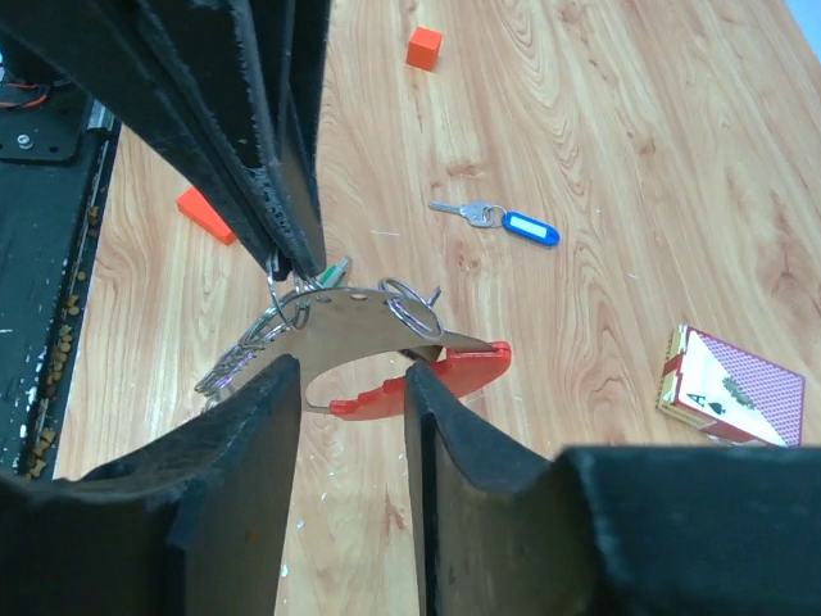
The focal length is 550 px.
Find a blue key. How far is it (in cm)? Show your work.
Pixel: (527, 227)
Endpoints: (504, 218), (558, 240)
Span in pixels = sqrt((558 - 504)^2 + (240 - 218)^2) = 58 px
True span ≈ 4.7 cm
Distance from the camera = focal length * true span / span in pixels = 550 * 4.7 / 58 = 44.6 cm
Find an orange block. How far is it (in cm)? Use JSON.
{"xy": [187, 208], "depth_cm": 40.8}
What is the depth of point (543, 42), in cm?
55.8
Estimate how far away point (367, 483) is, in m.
0.345
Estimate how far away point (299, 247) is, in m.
0.134
